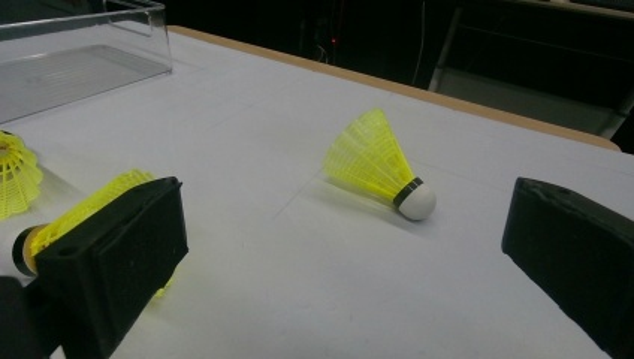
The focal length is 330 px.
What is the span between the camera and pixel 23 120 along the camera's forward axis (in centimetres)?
29.1

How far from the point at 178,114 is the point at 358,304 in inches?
10.16

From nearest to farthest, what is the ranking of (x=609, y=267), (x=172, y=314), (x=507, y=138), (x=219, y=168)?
(x=609, y=267), (x=172, y=314), (x=219, y=168), (x=507, y=138)

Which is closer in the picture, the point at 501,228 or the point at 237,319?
the point at 237,319

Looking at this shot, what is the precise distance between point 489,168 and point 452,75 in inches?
54.21

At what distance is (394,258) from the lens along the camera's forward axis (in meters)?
0.204

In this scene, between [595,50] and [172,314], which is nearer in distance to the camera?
[172,314]

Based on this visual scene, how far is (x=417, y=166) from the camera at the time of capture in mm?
291

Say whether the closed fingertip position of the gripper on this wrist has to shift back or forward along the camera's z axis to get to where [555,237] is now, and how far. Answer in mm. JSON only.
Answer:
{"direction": "back", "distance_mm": 36}

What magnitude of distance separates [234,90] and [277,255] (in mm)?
254

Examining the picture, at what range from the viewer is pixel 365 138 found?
0.228 m

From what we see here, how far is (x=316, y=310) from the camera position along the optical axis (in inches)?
6.72

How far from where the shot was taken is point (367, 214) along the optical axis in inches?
9.21

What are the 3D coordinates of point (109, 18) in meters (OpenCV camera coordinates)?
(-0.203, -0.158, 0.317)

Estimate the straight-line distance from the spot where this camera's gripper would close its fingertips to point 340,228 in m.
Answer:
0.112

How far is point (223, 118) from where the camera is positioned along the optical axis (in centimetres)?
32.9

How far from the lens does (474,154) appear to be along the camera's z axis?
0.319 m

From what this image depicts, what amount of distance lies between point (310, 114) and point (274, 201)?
148 millimetres

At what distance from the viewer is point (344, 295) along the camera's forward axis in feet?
0.589

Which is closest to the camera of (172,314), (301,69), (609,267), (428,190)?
(609,267)

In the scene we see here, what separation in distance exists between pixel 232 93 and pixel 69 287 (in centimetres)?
35.4

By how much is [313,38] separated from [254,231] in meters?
1.661

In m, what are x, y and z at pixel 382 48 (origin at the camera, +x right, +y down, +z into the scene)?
(0.323, -0.643, 1.595)

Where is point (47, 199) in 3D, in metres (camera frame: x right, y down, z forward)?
(-0.179, 0.014, 0.215)

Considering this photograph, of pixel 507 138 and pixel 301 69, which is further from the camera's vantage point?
pixel 301 69

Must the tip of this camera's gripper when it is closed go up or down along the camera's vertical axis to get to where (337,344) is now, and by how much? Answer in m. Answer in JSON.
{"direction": "down", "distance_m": 0.074}

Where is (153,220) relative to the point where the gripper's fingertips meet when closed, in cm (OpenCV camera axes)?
(-4.3, 0.2, -4.4)
